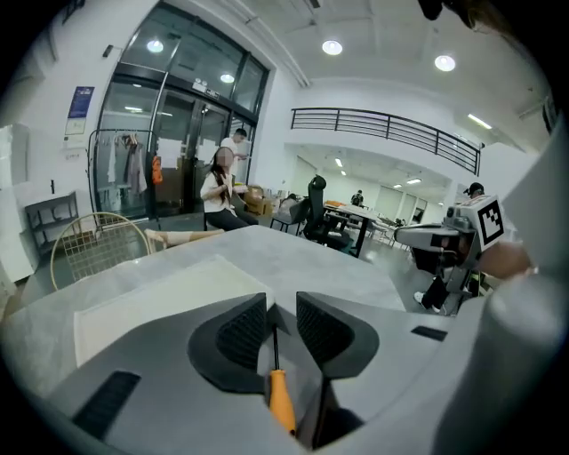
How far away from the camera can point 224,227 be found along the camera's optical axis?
3.883ft

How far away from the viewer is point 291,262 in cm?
40.8

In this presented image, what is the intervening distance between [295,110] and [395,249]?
206.17 inches

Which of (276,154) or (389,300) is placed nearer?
(389,300)

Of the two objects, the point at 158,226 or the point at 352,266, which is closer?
the point at 352,266

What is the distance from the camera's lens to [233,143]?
2049 mm

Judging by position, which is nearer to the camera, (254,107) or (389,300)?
(389,300)

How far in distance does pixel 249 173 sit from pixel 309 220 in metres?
2.817

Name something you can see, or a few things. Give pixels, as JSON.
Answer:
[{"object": "screwdriver", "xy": [281, 404]}]

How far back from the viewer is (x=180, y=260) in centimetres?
30.4

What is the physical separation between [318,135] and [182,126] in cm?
353.9

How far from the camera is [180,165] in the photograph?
207.6cm

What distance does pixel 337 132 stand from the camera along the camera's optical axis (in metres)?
3.237

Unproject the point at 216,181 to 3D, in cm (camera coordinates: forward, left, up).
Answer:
(110.4, 58.5, 41.5)

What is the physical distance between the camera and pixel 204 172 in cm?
256.0

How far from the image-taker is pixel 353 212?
5.872 feet

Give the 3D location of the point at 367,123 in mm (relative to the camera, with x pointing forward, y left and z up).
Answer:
(2798, -2416, 2942)

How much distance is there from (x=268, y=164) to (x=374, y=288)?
13.446ft
